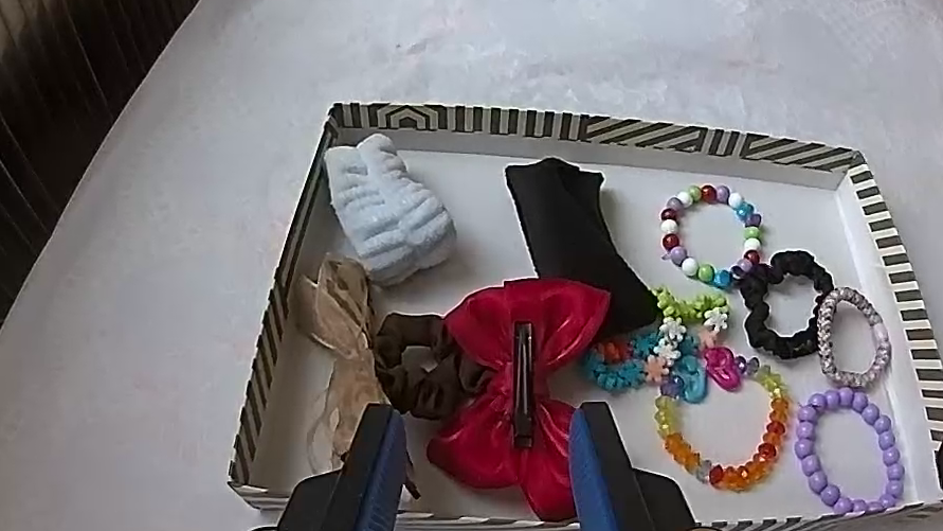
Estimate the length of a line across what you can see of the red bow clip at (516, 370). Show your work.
True size: about 9.3 cm
Edges: (497, 488), (532, 279)
Size in the image = sqrt((532 - 497)^2 + (488 - 279)^2) = 212 px
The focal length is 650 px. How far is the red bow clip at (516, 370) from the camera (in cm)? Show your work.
Distance from the camera = focal length * true size / size in the image = 650 * 9.3 / 212 = 28.5 cm
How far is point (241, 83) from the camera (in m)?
0.426
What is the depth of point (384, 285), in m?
0.330
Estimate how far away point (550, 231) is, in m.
0.318
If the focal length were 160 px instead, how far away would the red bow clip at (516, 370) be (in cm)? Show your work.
Distance from the camera = focal length * true size / size in the image = 160 * 9.3 / 212 = 7.0 cm
